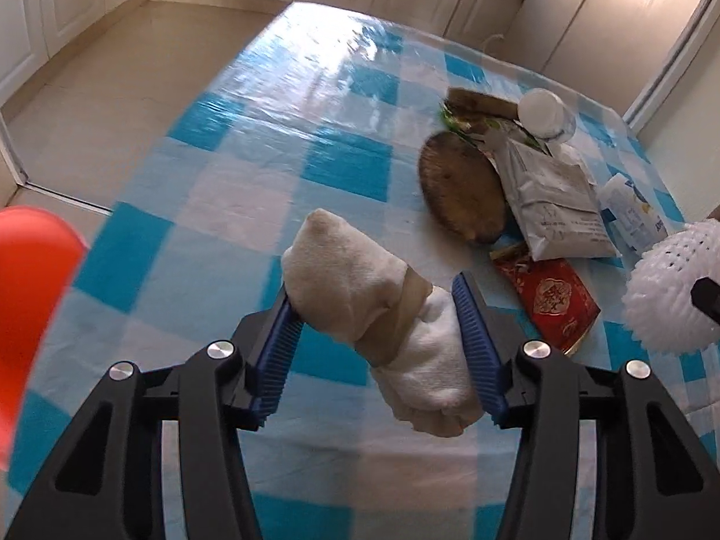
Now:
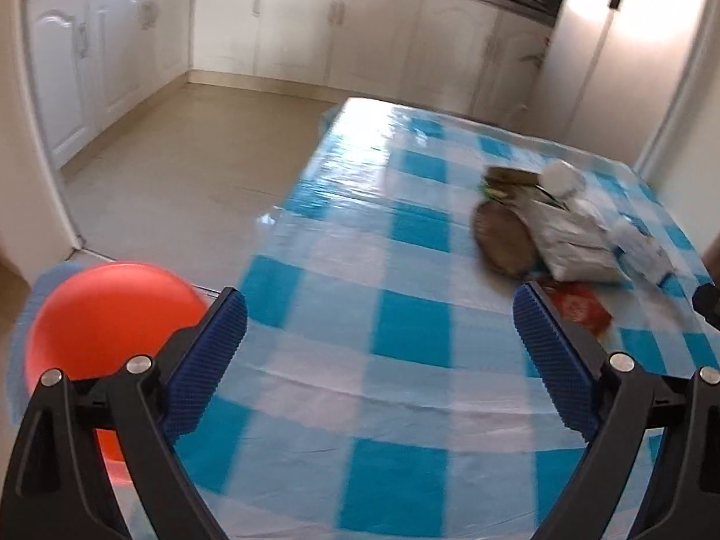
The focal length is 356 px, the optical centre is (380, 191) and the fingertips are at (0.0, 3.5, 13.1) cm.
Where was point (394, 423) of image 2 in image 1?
[275, 468]
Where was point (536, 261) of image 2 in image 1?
[506, 225]
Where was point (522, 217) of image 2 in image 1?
[493, 160]
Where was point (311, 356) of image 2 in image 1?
[156, 357]
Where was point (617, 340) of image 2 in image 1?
[602, 340]
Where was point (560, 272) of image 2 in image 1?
[540, 247]
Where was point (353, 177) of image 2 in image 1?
[268, 92]
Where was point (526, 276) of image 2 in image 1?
[491, 246]
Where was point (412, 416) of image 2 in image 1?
[302, 459]
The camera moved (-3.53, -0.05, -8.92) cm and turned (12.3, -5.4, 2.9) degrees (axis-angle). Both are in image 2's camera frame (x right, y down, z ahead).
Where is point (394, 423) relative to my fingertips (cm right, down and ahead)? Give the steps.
In image 1: (275, 468)
Lens distortion: too large to triangulate
Depth by eye: about 17.0 cm
Right of the camera: about 0.8 cm
Down from the camera: about 13.1 cm
Offset = (right, down, depth) - fingertips = (0.8, 13.1, 17.0) - (0.0, 3.5, 13.1) = (0.8, 9.6, 3.9) cm
Would the fingertips close on that exact spot? no
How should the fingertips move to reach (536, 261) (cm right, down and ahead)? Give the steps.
In image 1: (506, 225)
Lens distortion: too large to triangulate
Depth by eye: about 28.3 cm
Right of the camera: about 13.5 cm
Down from the camera: about 6.0 cm
Offset = (right, down, depth) - fingertips = (13.5, 6.0, 28.3) - (0.0, 3.5, 13.1) = (13.5, 2.5, 15.2) cm
Would the fingertips close on that exact spot? no
